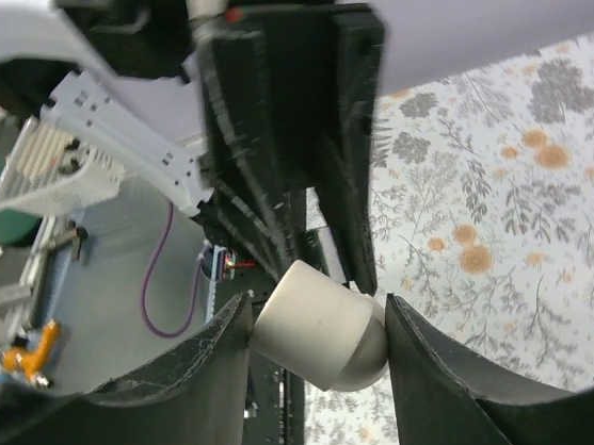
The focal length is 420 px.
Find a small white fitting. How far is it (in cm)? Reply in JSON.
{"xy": [318, 329], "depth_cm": 12.6}
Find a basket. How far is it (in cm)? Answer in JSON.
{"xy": [49, 164], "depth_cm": 95.2}
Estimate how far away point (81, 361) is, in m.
0.676
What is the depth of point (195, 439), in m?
0.076
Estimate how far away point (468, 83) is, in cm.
67.3
